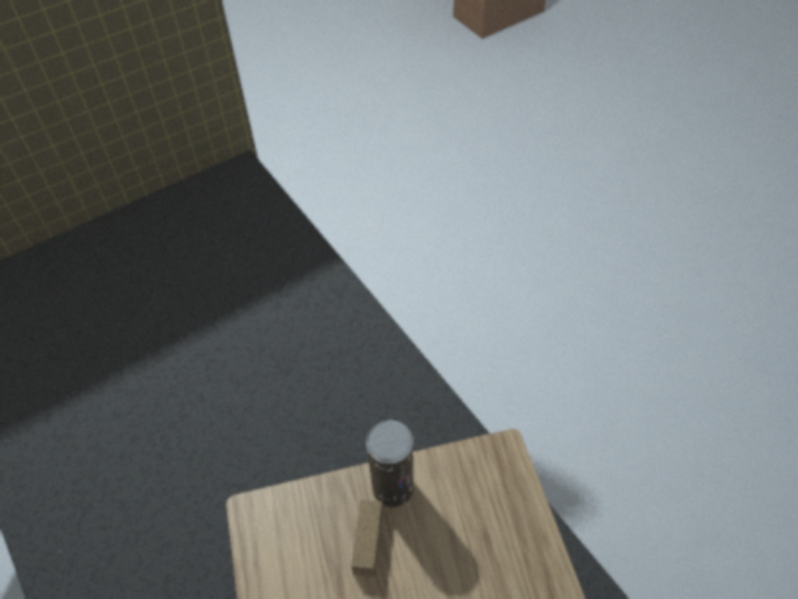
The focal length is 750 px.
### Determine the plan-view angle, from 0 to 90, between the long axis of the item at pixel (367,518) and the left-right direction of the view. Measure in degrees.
84 degrees.

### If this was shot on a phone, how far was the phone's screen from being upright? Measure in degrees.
53 degrees.

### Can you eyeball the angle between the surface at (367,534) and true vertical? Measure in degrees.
90 degrees.

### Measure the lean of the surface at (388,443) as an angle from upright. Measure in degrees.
90 degrees.

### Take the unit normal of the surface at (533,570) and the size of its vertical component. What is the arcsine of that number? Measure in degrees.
90 degrees.

